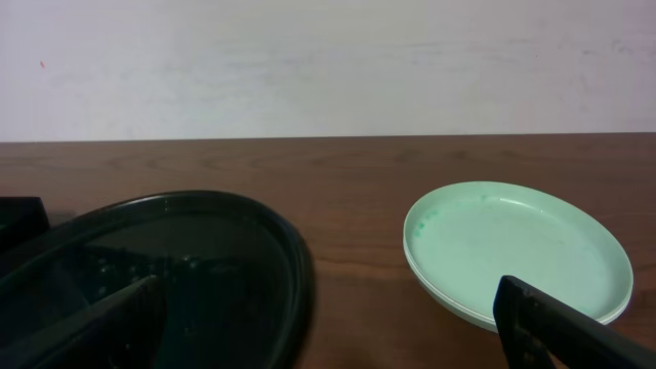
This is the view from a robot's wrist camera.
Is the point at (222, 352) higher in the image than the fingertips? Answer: no
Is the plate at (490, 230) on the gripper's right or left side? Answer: right
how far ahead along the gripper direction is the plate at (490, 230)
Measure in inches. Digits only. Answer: 8.8
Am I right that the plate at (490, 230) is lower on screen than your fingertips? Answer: no
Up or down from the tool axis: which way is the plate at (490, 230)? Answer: down
